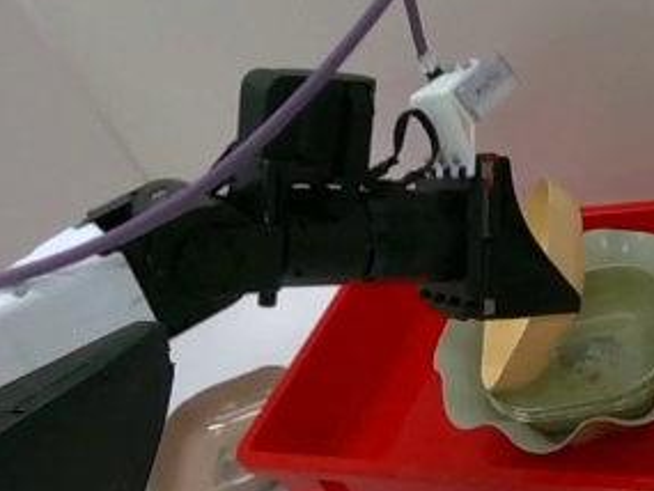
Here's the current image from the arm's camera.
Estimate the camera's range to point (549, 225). 60.0 cm.
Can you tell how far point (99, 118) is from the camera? 108.2 cm.
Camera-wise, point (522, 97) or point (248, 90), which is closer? Point (248, 90).
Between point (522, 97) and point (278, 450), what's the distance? 36.2 cm.
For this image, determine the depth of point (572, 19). 70.0 cm.
